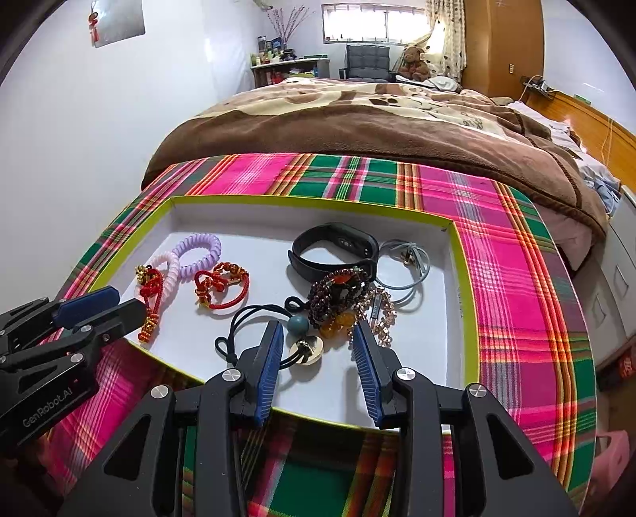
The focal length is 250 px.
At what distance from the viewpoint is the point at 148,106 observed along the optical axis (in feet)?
3.395

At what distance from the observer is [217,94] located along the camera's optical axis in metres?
1.602

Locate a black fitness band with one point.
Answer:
(334,251)

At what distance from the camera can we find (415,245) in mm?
176

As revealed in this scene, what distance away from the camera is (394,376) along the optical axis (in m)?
0.077

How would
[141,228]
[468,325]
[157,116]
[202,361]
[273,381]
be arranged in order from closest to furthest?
[273,381] → [468,325] → [202,361] → [141,228] → [157,116]

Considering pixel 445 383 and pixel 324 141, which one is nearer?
pixel 445 383

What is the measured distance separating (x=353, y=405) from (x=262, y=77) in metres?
2.899

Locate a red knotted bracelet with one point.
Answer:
[223, 288]

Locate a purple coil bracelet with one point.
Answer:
(201, 255)

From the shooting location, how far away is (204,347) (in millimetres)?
146

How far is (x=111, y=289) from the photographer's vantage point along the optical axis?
13.5 cm

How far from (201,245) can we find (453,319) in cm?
21.6

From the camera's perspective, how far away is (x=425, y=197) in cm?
24.4

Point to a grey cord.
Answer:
(410,263)

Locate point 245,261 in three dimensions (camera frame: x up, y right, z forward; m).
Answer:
(0.005, -0.058, 0.196)

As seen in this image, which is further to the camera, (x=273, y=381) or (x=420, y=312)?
(x=420, y=312)

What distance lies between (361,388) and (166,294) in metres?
0.156

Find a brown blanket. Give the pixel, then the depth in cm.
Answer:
[378, 119], 62.5 cm

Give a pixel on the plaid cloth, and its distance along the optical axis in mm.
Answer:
(525, 278), 161 mm

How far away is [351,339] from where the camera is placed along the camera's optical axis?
0.142 meters

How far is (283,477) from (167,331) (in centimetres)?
12.8

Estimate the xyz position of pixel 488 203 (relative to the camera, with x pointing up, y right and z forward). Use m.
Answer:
(0.076, 0.207, 0.235)
